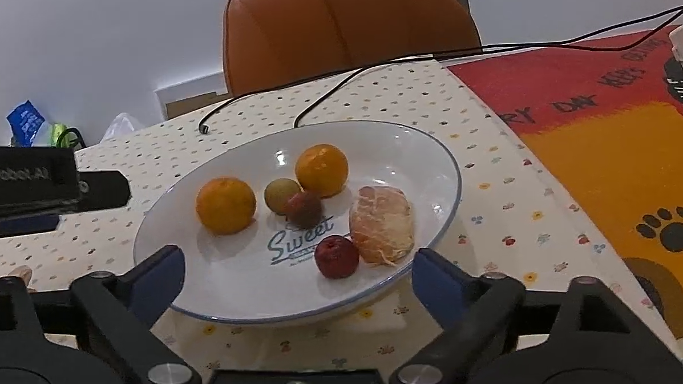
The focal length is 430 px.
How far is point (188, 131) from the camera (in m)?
0.537
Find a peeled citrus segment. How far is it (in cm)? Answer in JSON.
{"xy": [383, 223], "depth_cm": 23.3}
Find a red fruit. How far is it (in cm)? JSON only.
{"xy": [336, 256], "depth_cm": 22.3}
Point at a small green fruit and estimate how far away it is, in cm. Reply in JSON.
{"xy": [281, 194], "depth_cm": 28.8}
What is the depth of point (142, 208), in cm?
37.9
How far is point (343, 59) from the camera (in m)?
0.745
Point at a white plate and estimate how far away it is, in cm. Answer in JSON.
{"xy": [239, 278], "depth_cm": 24.9}
